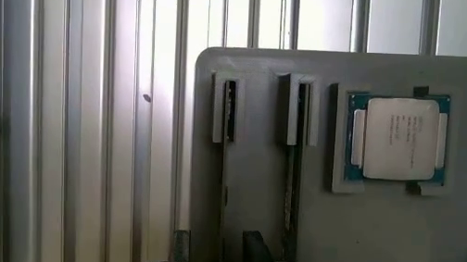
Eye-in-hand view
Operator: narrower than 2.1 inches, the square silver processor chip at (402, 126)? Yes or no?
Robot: yes
